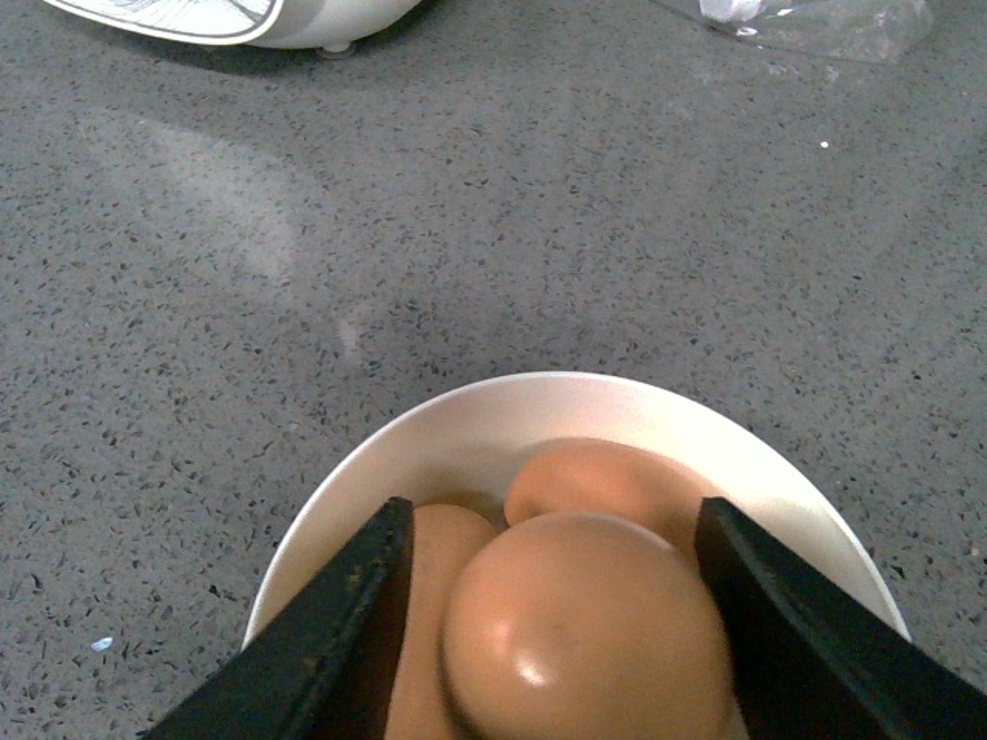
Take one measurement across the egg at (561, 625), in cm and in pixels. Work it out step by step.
Physical span ≈ 3.6 cm
Edge pixels: (443, 625), (722, 625)
Span in pixels = 722 − 443 = 279 px
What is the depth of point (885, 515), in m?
0.169
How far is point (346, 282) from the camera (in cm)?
20.5
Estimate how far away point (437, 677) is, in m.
0.097
